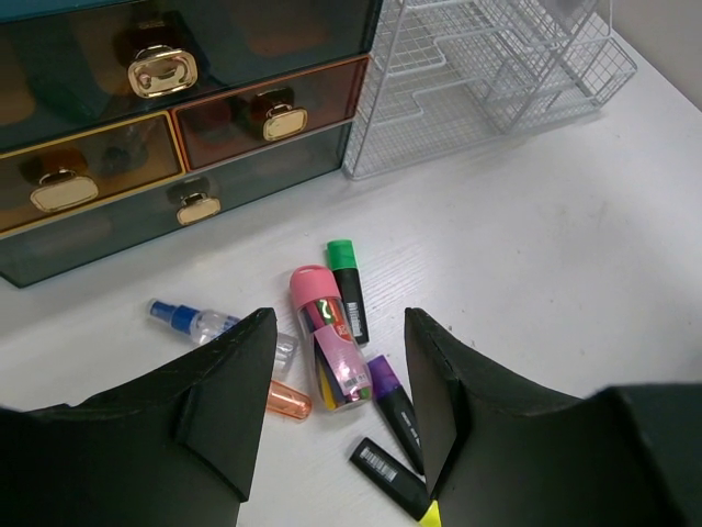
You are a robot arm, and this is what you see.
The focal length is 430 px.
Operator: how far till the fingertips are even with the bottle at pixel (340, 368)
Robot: 7.5 cm
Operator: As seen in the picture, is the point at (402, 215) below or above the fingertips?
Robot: above
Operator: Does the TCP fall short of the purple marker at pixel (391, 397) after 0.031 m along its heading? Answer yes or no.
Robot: yes
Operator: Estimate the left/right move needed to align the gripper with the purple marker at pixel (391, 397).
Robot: 3.8 cm right
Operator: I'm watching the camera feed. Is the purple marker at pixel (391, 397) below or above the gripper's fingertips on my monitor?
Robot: below
